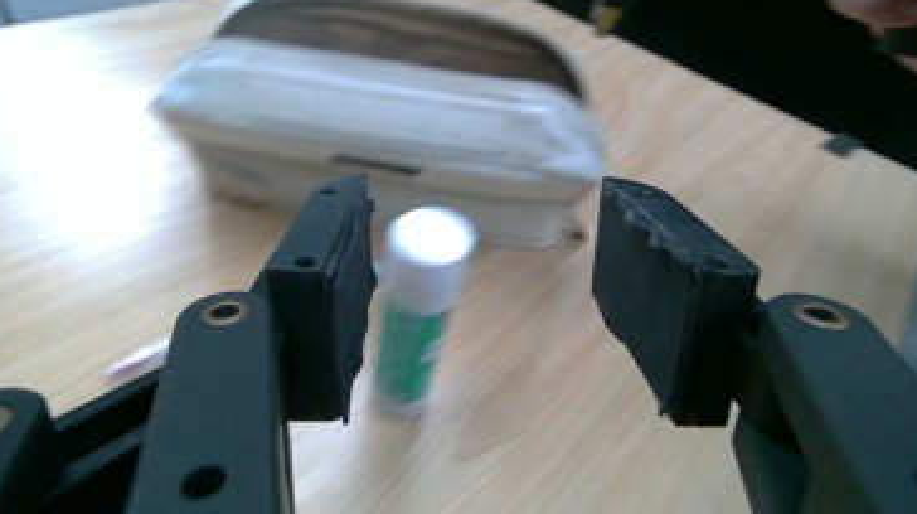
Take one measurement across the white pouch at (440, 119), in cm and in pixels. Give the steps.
Real span ~ 19.0 cm
Edges: (171, 75), (604, 147)
Span in the image = sqrt((604 - 171)**2 + (147 - 75)**2) = 439 px
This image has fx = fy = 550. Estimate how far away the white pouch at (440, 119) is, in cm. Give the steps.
Depth = focal length * real span / span in the image = 550 * 19.0 / 439 = 23.8 cm
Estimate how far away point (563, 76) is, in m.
0.296
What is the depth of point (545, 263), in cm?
31.1
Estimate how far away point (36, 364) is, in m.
0.220
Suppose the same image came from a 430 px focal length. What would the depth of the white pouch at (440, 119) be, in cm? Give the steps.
Depth = focal length * real span / span in the image = 430 * 19.0 / 439 = 18.6 cm
